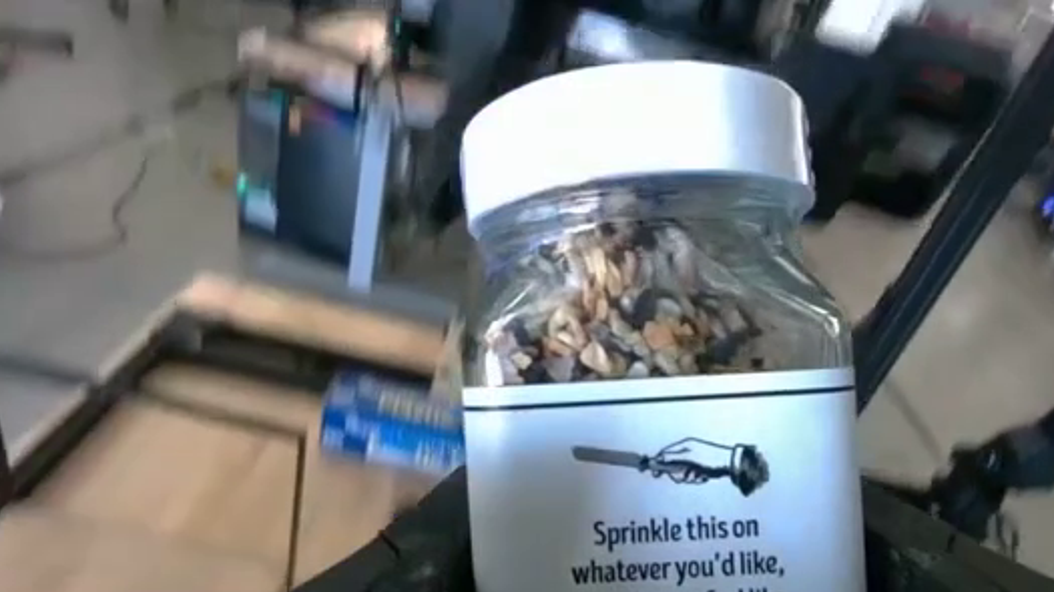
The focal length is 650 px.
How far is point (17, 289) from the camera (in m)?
1.987
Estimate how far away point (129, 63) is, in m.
3.798
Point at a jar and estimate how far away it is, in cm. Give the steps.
Location: (661, 378)
Edge pixels: (463, 406), (852, 385)
Size in the image = √((852 − 463)² + (406 − 385)²) = 390 px
Real size ≈ 4.2 cm
Depth = focal length × real size / size in the image = 650 × 4.2 / 390 = 7.0 cm
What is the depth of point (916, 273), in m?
0.641
